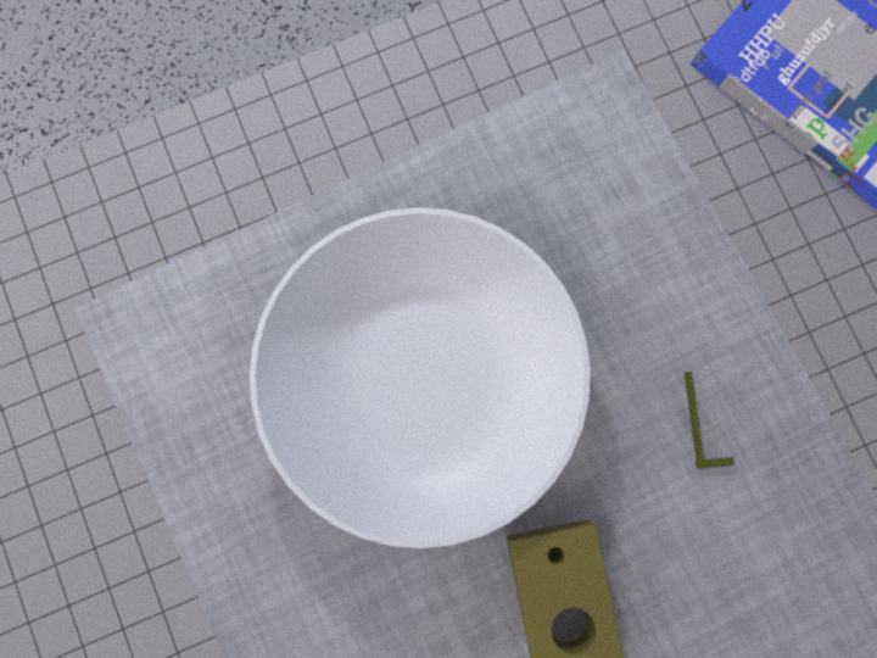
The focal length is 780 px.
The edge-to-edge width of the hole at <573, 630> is 0.9 in.
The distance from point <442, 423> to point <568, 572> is 4.0 in.
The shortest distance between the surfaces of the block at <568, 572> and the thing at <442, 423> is 0.6 in.
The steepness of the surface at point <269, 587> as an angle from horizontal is 0 deg.
